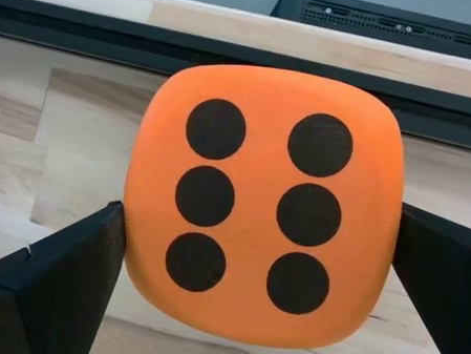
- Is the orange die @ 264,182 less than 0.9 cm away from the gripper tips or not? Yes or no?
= no
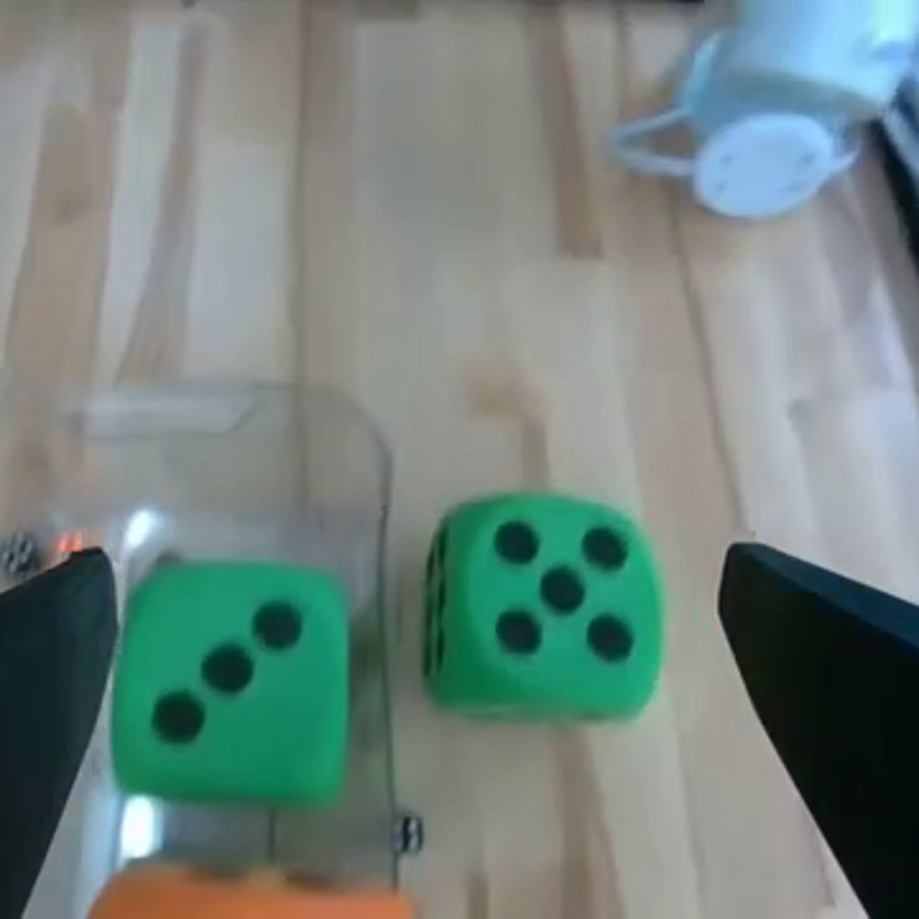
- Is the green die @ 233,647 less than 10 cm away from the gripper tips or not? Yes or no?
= no
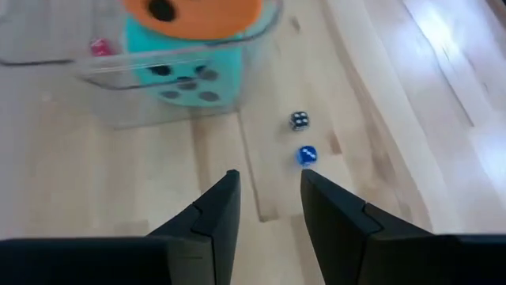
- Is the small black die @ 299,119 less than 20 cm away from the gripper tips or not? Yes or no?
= yes
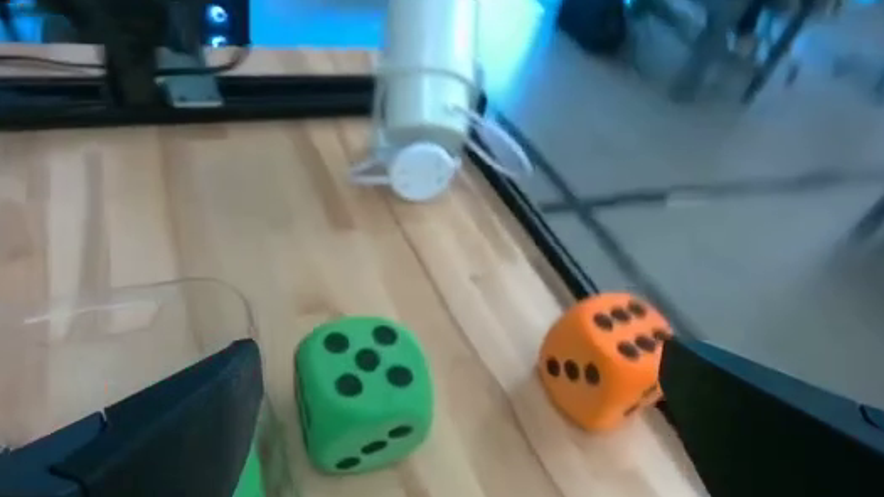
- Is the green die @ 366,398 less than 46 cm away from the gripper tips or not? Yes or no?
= yes
